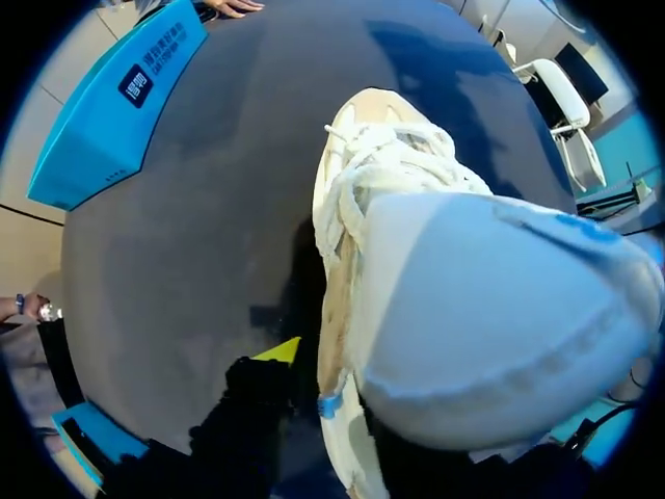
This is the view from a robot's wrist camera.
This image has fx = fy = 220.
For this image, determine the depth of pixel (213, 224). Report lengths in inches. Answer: 6.9 inches
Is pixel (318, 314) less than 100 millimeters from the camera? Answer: no
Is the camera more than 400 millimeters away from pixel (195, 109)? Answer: no
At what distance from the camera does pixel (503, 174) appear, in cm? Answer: 17.8 centimeters
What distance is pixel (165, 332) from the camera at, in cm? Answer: 16.6 centimeters
